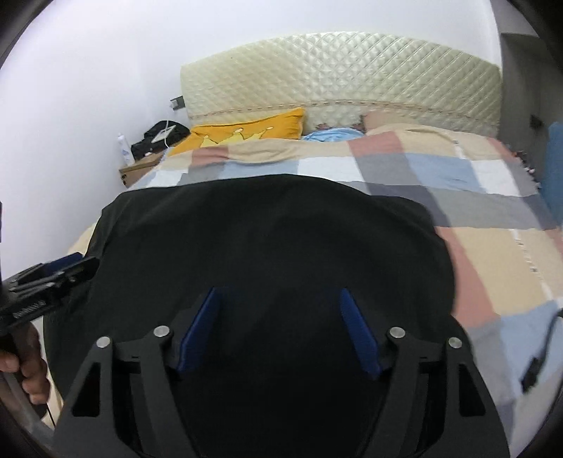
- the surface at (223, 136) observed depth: 854 millimeters
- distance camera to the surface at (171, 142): 1132 millimeters
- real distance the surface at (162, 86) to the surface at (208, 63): 487 millimeters
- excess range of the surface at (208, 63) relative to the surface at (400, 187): 352 millimeters
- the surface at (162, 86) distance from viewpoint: 1063 millimeters
